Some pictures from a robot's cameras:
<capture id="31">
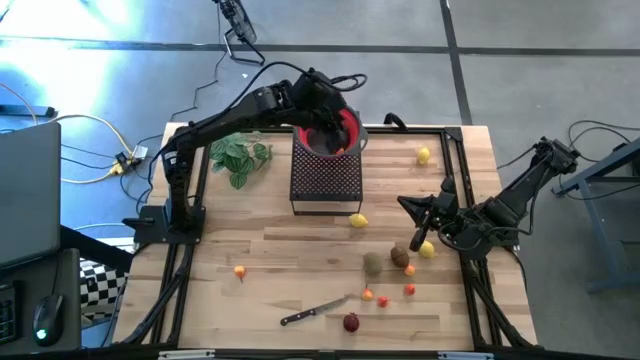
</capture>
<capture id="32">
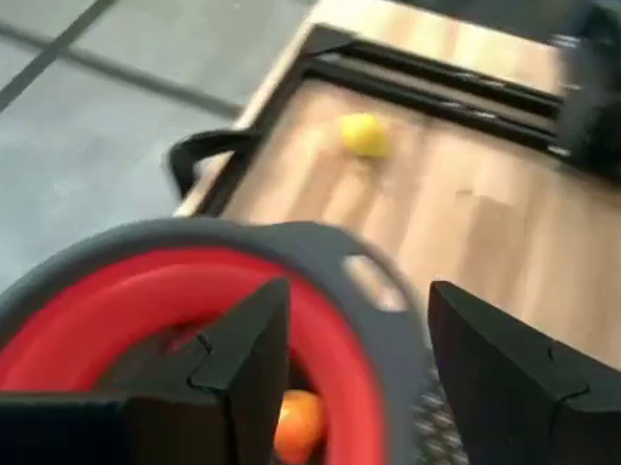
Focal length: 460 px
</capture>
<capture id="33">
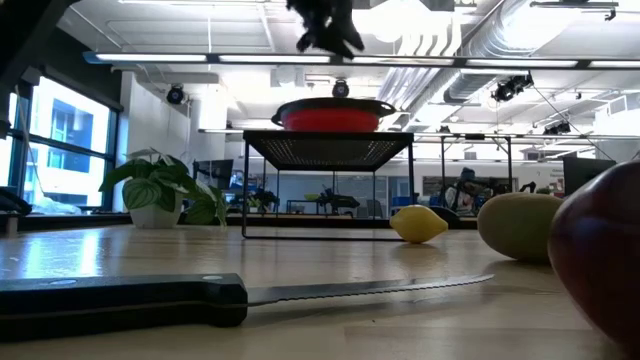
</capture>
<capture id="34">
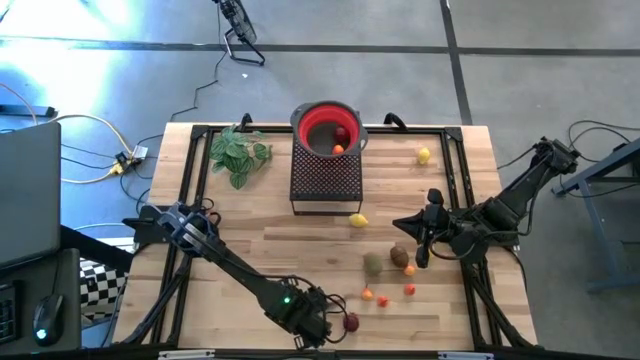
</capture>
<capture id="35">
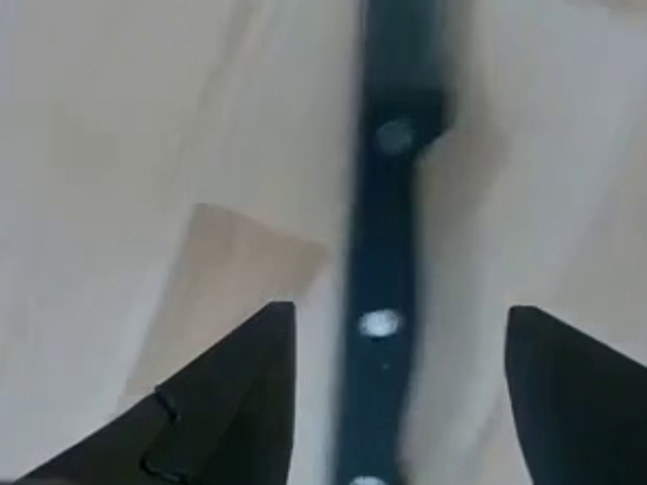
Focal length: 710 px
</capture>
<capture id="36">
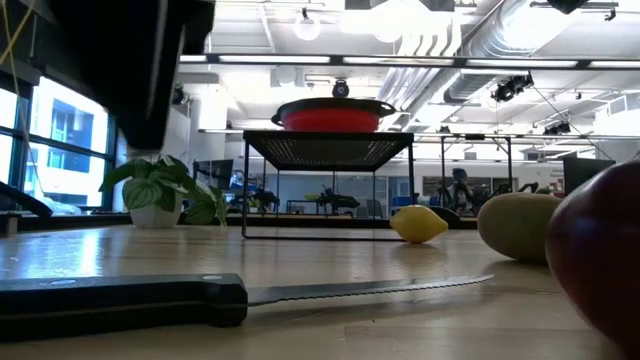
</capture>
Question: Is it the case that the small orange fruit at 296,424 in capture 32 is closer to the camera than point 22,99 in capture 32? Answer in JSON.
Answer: {"result": true}

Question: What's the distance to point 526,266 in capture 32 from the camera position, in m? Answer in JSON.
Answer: {"result_m": 0.5}

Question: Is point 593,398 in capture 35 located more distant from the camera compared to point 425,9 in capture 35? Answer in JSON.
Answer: {"result": false}

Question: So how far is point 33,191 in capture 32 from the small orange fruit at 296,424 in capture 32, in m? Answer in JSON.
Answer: {"result_m": 1.6}

